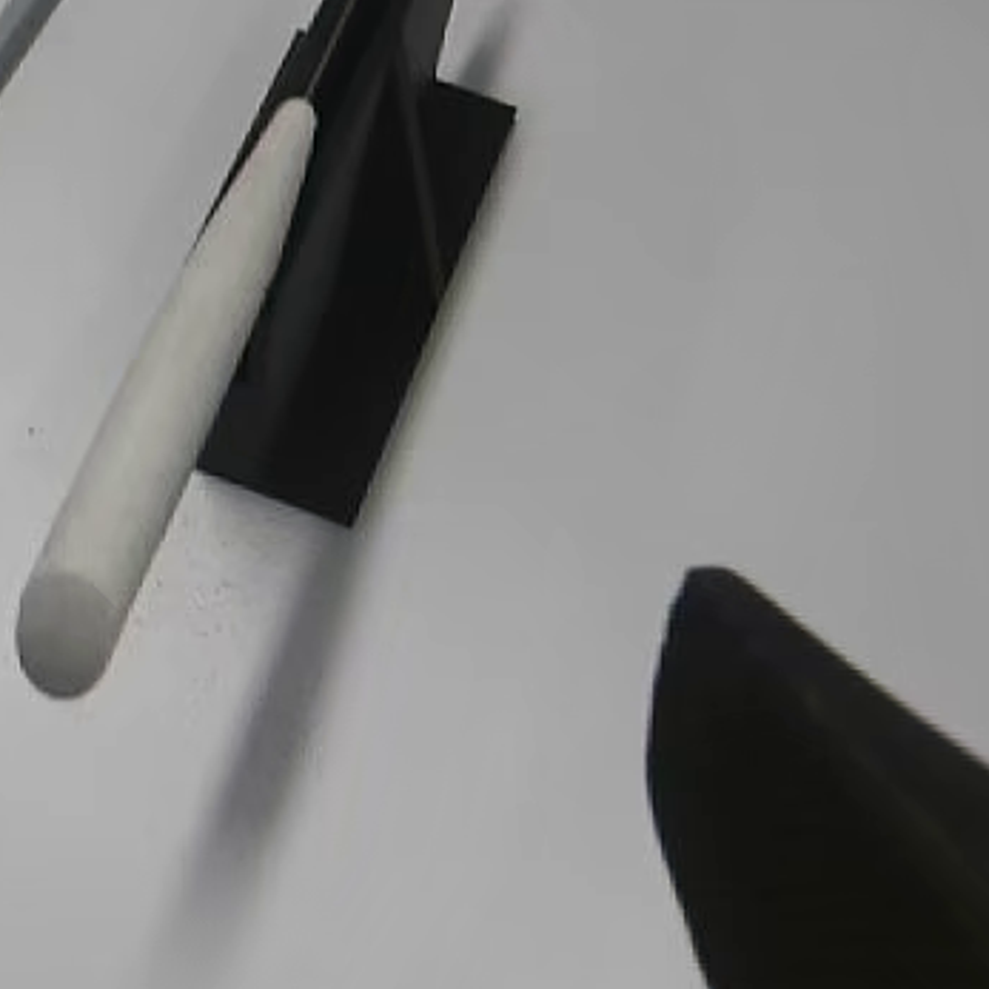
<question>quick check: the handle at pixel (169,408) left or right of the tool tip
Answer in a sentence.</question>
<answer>It's left for the handle at pixel (169,408).</answer>
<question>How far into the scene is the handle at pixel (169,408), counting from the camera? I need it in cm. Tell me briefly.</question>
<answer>Roughly 26 cm from the viewpoint.</answer>
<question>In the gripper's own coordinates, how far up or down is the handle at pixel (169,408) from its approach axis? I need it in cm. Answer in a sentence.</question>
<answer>Go 3 cm down.</answer>
